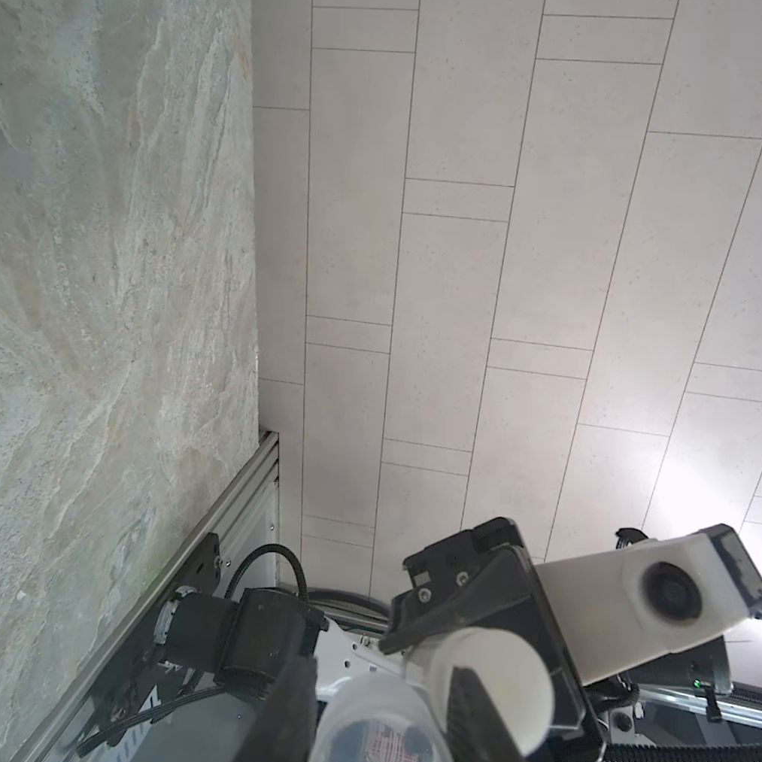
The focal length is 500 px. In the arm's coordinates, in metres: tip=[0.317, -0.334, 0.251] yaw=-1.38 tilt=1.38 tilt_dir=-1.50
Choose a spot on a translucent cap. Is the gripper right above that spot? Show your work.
Translucent cap: pixel (379, 752)
Going straight down, the gripper lands: left of the image
Offset right in the image ≈ -0.014 m (measured parallel to the ground, though from here the point appears right of the landing spot)
Offset up in the image ≈ 0.009 m
Image right, in the arm's axes = (cos(yaw), sin(yaw)) = (cos(-1.38), sin(-1.38)) = (0.190, -0.982)
Image up, in the arm's axes = (-sin(yaw), cos(yaw)) = (0.982, 0.190)
Move = offset right × image right + offset up × image up = -0.014 × (0.190, -0.982) + 0.009 × (0.982, 0.190) = (0.006, 0.015) m
New position = tip + move = (0.317, -0.334) + (0.006, 0.015) = (0.323, -0.319) m
Length of the move = √(0.006² + 0.015²) = 0.016 m
Lined up (within 0.02 m)? 0.016 < 0.02, so yes
